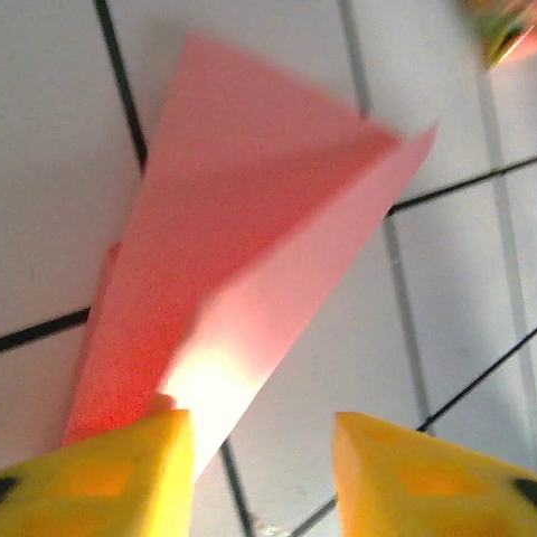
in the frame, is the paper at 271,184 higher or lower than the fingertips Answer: higher
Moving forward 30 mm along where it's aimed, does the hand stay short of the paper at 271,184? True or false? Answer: true
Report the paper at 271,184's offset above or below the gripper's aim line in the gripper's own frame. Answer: 32 mm up
